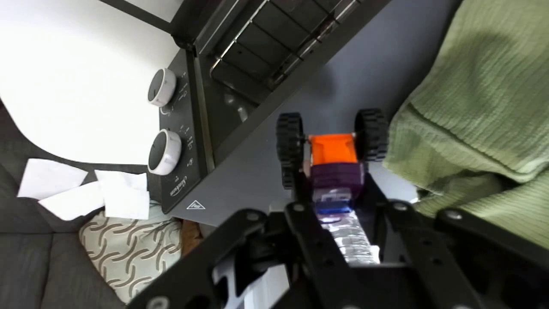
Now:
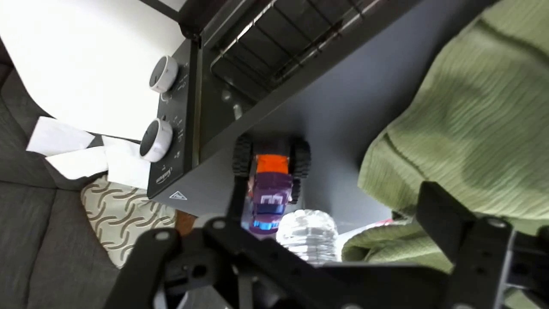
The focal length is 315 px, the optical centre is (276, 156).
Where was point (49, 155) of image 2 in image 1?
[42, 198]
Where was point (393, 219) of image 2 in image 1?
[421, 197]
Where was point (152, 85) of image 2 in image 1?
[151, 99]
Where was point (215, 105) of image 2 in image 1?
[221, 109]
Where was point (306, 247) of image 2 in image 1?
[336, 239]
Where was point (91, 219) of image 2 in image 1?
[93, 259]
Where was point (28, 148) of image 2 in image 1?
[19, 194]
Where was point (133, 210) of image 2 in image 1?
[136, 243]
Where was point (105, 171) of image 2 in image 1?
[102, 207]
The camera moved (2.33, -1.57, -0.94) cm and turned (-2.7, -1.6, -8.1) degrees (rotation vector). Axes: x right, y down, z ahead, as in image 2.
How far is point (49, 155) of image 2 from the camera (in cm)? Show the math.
Same point in image 1: (42, 198)
Lens distortion: small
Corrected for the turn = (42, 198) rotated by (2.7, 1.6, 8.1) degrees = (54, 150)
Shift in x = 54 − 49 = 5 px, too small to triangulate
Estimated depth ≈ 115.6 cm
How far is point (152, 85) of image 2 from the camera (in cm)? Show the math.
Same point in image 1: (151, 99)
Lens distortion: small
Corrected for the turn = (151, 99) rotated by (2.7, 1.6, 8.1) degrees = (170, 68)
Shift in x = 170 − 152 = 18 px
Pixels from centre = 170 − 276 = -106 px
Depth = (focal length × move right − pixels from centre × move ahead) / shift = (315 × 2.33 − (-106) × (-0.94)) / 18 = (733.95 − 99.64) / 18 = 634.31 / 18 = 35.2 cm
